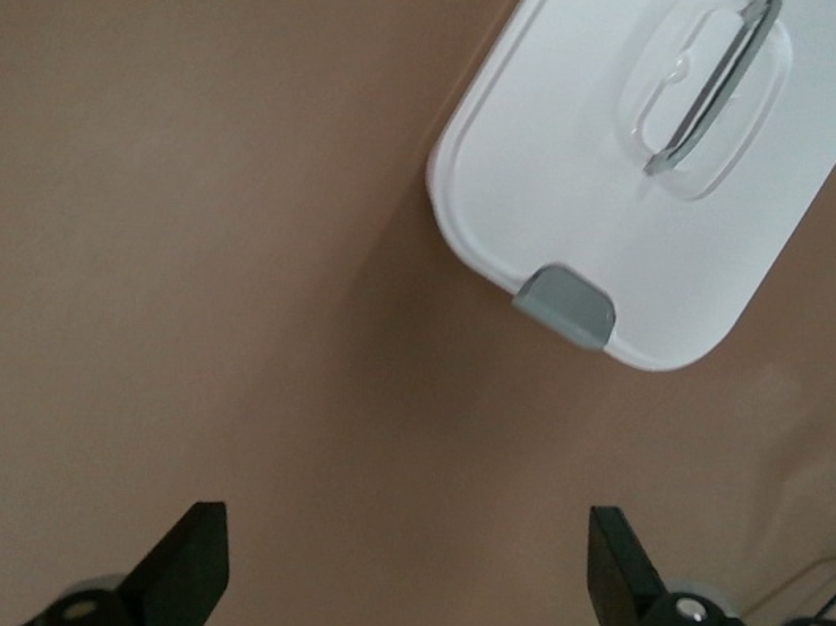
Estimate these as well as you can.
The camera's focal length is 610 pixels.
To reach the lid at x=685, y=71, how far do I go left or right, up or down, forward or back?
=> Right 15.1 centimetres; up 17.3 centimetres; forward 21.6 centimetres
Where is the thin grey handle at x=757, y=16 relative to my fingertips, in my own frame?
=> Right 19.5 centimetres; up 20.7 centimetres; forward 21.9 centimetres
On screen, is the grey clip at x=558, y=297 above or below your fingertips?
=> Above
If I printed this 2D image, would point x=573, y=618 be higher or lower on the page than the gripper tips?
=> Lower
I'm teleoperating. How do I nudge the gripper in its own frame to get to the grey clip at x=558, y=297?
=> Right 7.5 centimetres; up 3.8 centimetres; forward 20.7 centimetres
